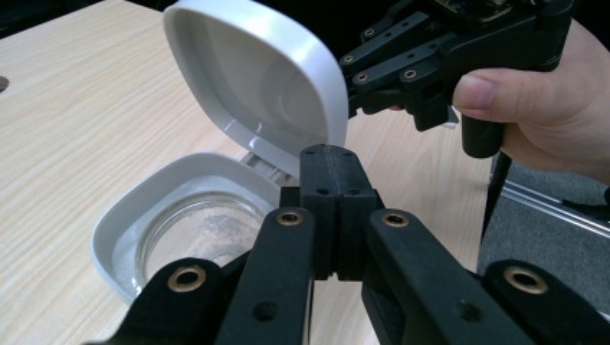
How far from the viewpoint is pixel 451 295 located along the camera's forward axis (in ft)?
0.17

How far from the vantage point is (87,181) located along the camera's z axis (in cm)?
26.7

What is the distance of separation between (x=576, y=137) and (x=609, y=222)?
1.29m

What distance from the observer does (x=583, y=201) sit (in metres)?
1.12

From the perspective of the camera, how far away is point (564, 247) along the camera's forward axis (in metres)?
0.99

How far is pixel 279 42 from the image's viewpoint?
12.1 cm

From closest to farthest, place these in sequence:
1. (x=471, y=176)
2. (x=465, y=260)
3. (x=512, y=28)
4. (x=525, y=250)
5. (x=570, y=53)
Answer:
(x=512, y=28) < (x=570, y=53) < (x=465, y=260) < (x=471, y=176) < (x=525, y=250)

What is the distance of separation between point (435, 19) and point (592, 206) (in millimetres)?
1317

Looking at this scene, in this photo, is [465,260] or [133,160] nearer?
[465,260]

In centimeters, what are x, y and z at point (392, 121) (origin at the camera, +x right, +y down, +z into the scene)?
(9.7, -5.7, 34.7)

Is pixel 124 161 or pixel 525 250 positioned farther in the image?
pixel 525 250

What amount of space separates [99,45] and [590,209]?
1.44 meters

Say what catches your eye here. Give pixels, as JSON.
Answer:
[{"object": "hinged-lid glass container", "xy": [194, 222]}]

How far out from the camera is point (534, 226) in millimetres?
1037

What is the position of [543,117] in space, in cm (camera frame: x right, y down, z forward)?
(11.1, -2.6, 14.5)

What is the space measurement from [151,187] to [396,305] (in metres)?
0.12

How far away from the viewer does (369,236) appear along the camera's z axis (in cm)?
7.7

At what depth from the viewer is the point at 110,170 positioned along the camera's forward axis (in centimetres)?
27.7
